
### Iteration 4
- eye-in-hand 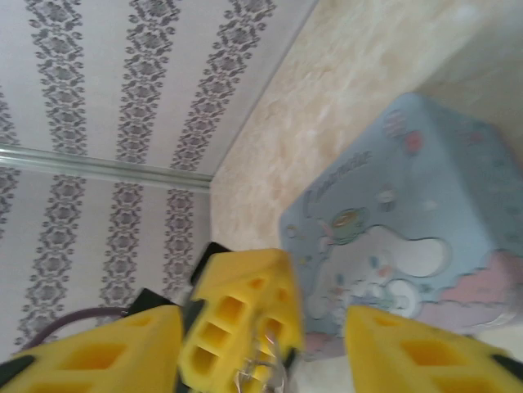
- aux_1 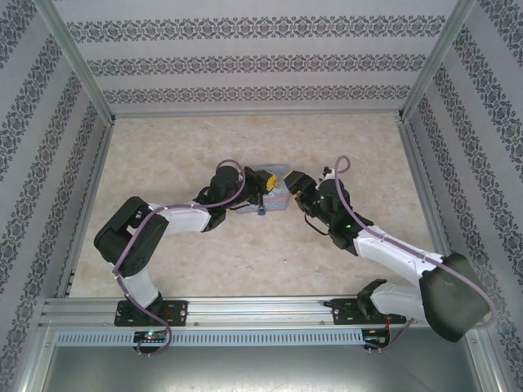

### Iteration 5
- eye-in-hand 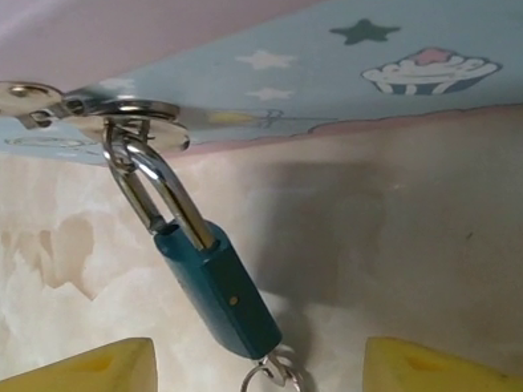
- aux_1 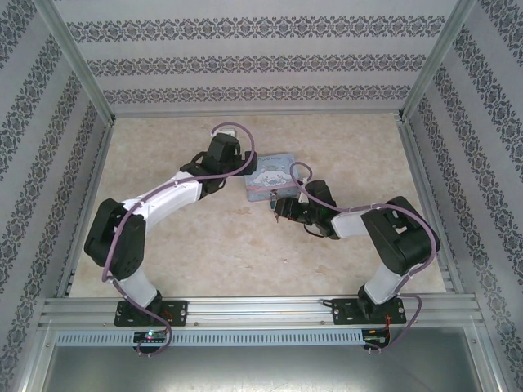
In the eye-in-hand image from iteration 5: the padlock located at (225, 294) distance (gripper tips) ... 14 millimetres.
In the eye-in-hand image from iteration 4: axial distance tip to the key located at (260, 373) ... 17 millimetres.
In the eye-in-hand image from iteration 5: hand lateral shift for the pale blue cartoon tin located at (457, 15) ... Right 20 millimetres.
